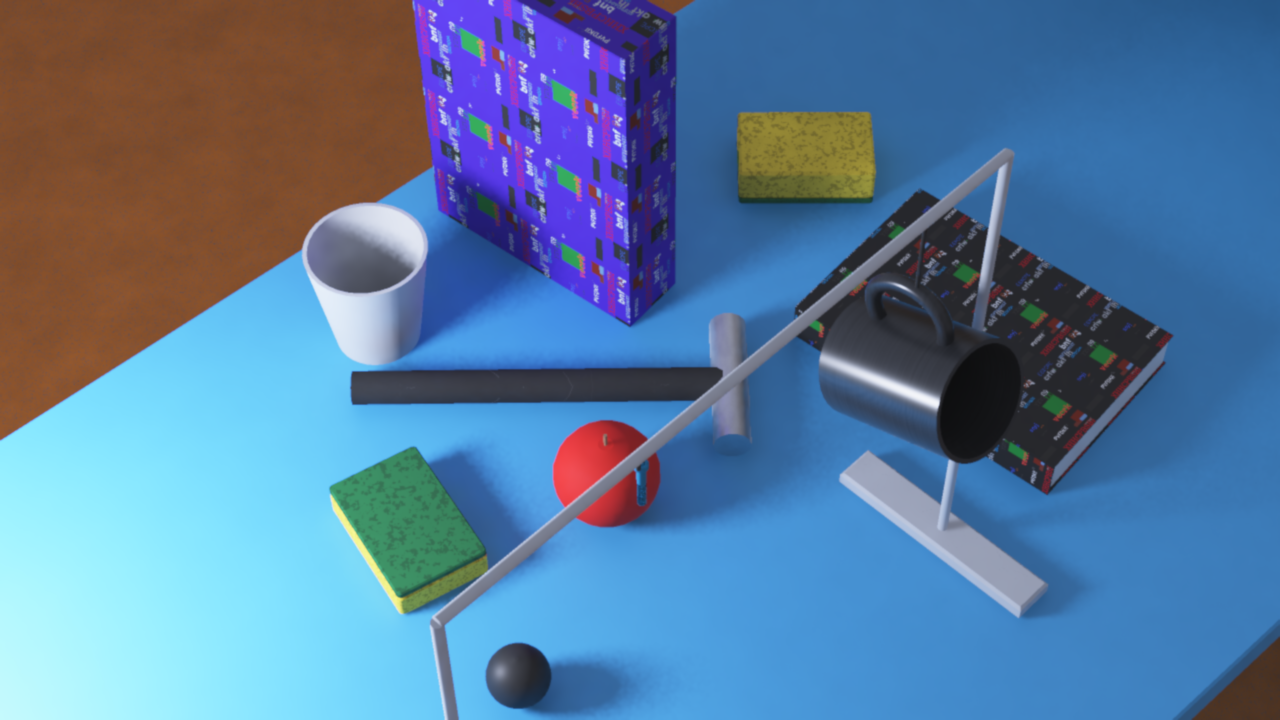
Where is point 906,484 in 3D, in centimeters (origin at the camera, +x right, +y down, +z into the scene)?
(18.5, 8.6, 151.3)

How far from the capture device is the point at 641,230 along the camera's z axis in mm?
1551

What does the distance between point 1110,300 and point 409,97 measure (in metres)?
1.26

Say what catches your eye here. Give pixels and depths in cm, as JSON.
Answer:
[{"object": "mug", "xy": [913, 368], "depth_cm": 122.6}]

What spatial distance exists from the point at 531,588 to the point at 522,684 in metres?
0.10

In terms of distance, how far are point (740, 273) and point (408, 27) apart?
1190 millimetres

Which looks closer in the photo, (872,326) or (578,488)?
(872,326)

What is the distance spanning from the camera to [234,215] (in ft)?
8.31

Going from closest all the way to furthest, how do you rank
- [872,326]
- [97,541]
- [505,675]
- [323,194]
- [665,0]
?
1. [872,326]
2. [505,675]
3. [97,541]
4. [323,194]
5. [665,0]

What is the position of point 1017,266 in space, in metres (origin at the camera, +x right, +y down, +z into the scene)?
(0.279, -0.069, 1.609)

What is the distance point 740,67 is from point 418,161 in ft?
2.84

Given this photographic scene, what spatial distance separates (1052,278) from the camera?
1.60m

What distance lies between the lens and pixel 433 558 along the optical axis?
146.1 centimetres

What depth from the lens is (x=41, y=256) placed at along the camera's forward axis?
249.5 centimetres

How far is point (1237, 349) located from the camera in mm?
1600

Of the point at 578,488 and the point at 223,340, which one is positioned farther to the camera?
the point at 223,340

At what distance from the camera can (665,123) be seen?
1.50 m

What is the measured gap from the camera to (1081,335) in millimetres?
1568
